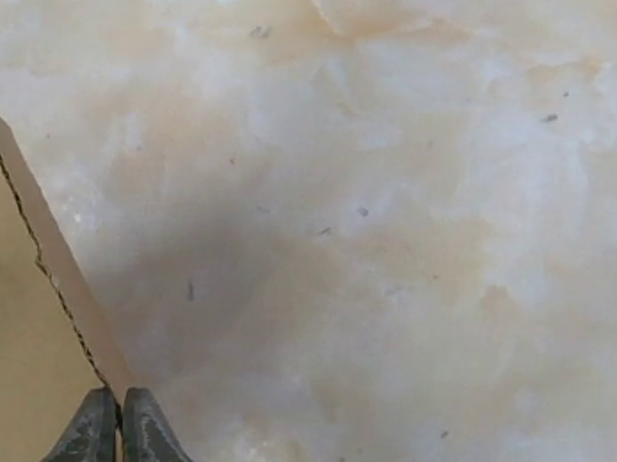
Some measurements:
- Depth to point (360, 366), please. (in mm) A rough figure will do. Return JSON.
- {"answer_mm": 225}
- What's the depth of point (24, 102) in this frame (mm)? A rough figure will do. Return JSON.
- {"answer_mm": 258}
- How far off is point (230, 137) from whoever took this picture (mm)? A rough figure will do. Return JSON.
- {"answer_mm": 244}
- Work out how far point (320, 59) is from the camera's viewpoint. (in mm) A rough figure will do. Return JSON.
- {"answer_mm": 245}
- distance from camera to point (304, 208) (mm)? A rough figure will do. Return JSON.
- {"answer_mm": 236}
- How far is point (488, 112) from where the picture was taken (mm)? A rough figure will do. Return JSON.
- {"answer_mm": 234}
